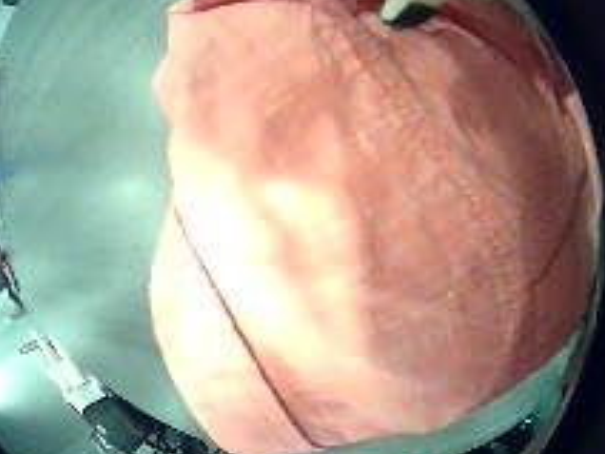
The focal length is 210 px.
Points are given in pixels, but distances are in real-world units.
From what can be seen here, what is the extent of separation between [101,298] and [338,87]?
0.891ft

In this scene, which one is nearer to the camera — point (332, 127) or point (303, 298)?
point (332, 127)

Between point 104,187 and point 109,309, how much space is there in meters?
0.14

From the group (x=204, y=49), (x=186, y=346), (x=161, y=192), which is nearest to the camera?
(x=204, y=49)

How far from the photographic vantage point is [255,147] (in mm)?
97

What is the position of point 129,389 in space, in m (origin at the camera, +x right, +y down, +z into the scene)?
(-0.247, 0.267, 0.204)

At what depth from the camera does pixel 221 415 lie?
16.5 cm

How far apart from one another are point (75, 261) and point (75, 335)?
0.735ft

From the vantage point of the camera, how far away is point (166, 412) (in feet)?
0.64

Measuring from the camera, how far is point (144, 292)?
13.4 centimetres

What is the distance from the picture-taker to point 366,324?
0.11 metres

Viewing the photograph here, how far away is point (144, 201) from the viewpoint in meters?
0.11

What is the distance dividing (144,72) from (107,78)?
0.04 m

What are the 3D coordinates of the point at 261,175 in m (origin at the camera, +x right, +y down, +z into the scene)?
(-0.019, -0.025, 0.100)

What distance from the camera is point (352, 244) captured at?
0.331 feet

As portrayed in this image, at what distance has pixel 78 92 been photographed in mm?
95

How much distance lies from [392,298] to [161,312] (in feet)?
0.53

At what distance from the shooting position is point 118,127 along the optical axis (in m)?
0.10

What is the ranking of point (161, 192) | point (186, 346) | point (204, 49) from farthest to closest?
1. point (186, 346)
2. point (161, 192)
3. point (204, 49)

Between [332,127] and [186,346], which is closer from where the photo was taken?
[332,127]

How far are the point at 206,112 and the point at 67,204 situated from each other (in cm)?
19.1

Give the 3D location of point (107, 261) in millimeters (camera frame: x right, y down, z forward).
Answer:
(-170, 31, 134)

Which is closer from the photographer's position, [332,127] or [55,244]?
[332,127]
